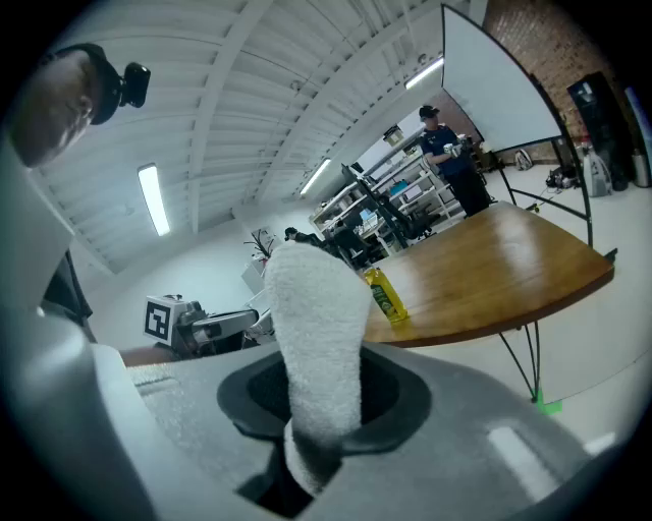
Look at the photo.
Input: How far away from the viewer does the spot at (303, 121) sit? Round it.
Output: Somewhere near 1.8m.
Input: dist the spot at (303, 121) to the spot at (366, 209)? Round it.
Output: About 2.0m, straight-line.
Input: Would you say the spot at (402, 296) sits under 1.1m away from the camera?
Output: Yes
Input: The spot at (258, 211) — depth? Round it.
Output: Its depth is about 3.2m.
Input: Is the spot at (366, 209) nearer than 2m to the camera or not?
Output: No
Input: Distance of the spot at (269, 162) from camera < 4m?
Output: Yes
